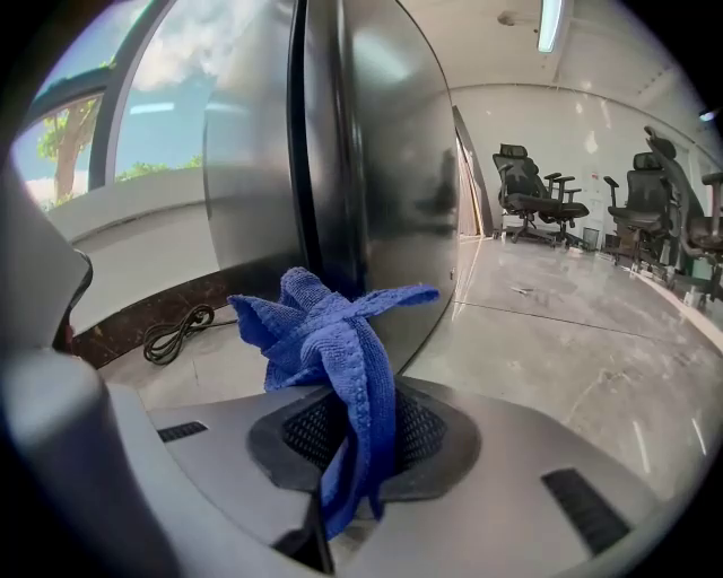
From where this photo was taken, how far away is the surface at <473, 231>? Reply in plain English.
Approximately 2.031 m.
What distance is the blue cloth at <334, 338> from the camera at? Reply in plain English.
The blue cloth at <334, 338> sits about 0.083 m away.
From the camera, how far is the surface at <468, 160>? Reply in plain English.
Around 1.604 m.
